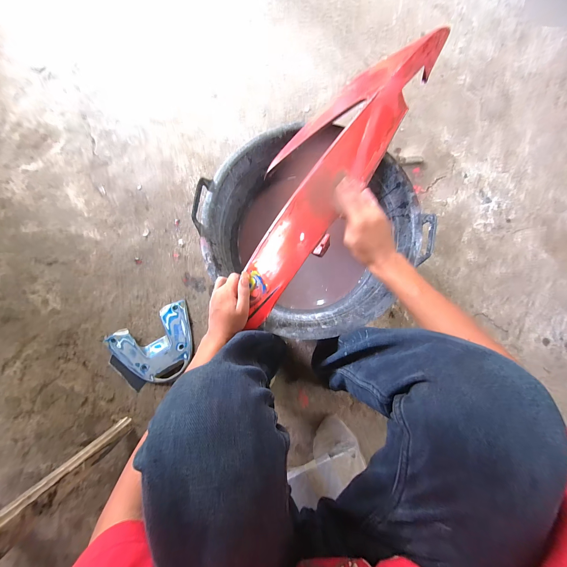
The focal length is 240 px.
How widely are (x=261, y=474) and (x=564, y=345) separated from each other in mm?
954

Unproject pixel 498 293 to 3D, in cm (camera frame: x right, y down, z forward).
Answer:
(61.6, 3.0, 68.8)

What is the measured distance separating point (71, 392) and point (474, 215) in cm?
123.1

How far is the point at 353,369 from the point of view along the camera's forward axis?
0.39m

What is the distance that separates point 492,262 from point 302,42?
0.92m

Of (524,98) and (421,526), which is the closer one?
(421,526)

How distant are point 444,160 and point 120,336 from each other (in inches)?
42.34

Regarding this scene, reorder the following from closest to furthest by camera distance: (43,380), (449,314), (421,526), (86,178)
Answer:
(421,526) < (449,314) < (43,380) < (86,178)

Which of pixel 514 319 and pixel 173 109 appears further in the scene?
pixel 173 109

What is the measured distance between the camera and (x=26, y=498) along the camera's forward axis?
38.7cm

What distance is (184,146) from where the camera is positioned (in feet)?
2.42

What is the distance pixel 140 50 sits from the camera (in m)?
0.81

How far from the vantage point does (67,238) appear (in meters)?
0.68

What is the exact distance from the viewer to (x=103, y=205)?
0.70m

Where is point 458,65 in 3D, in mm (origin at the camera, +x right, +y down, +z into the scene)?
(600, -746, 821)

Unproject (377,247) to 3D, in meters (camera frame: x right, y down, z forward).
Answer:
(0.156, -0.060, 0.396)

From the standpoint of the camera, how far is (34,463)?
588 millimetres

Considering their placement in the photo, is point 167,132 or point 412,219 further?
point 167,132

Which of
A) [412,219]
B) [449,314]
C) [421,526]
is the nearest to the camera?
[421,526]

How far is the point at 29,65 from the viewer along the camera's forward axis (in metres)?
0.79

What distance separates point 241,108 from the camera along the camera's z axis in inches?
29.86

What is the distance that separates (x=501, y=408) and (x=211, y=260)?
459mm

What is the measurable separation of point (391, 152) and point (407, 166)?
0.07m
